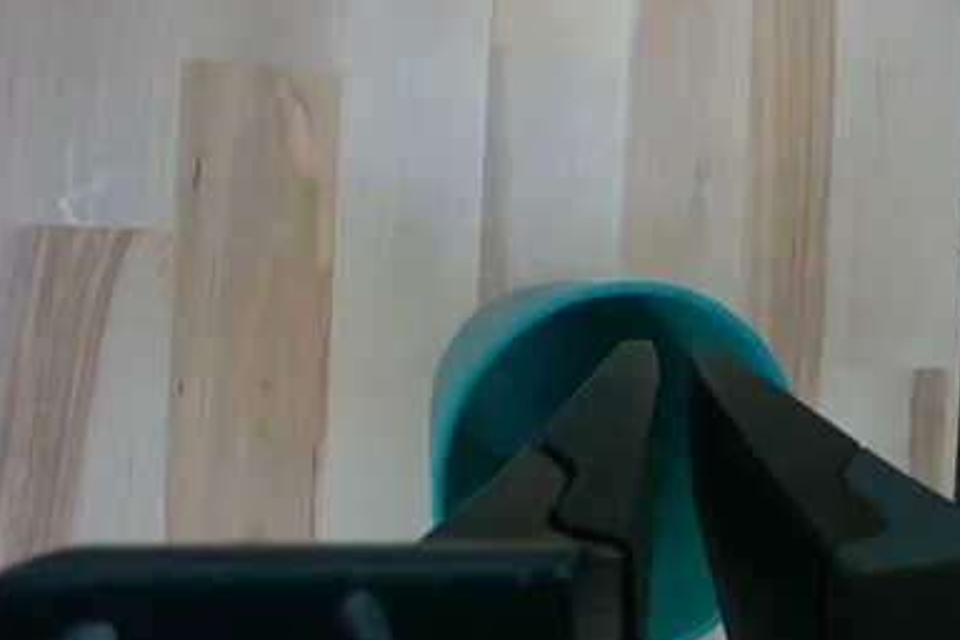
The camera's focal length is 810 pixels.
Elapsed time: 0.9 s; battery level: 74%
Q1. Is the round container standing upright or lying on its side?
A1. Standing upright

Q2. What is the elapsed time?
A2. 0.9 s

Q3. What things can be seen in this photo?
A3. A teal cup, a dark gripper and a wooden surface are in view.

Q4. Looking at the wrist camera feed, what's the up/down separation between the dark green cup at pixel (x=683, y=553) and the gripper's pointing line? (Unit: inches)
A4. down 3.0 inches

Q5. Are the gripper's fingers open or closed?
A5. The gripper is slightly open, with a gap between its fingers.

